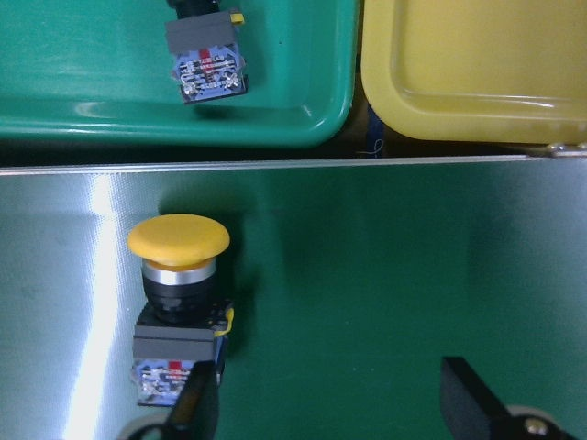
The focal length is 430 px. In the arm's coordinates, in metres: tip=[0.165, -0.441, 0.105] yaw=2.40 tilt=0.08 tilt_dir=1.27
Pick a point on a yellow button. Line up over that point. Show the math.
Yellow button: pixel (171, 240)
Going straight down, the gripper lands at: (317, 326)
Error right in the image: about -0.058 m
Error up in the image: about 0.049 m
Image right, in the arm's axes = (cos(yaw), sin(yaw)) = (cos(2.40), sin(2.40)) = (-0.737, 0.675)
Image up, in the arm's axes = (-sin(yaw), cos(yaw)) = (-0.675, -0.737)
Move = error right * image right + error up * image up = -0.058 * (-0.737, 0.675) + 0.049 * (-0.675, -0.737) = (0.010, -0.075) m
Target = tip + move = (0.165, -0.441) + (0.010, -0.075) = (0.175, -0.516) m
Distance to move = sqrt(0.010^2 + (-0.075)^2) = 0.076 m
Lined up before the move (within 0.02 m)? 0.076 >= 0.02, so no
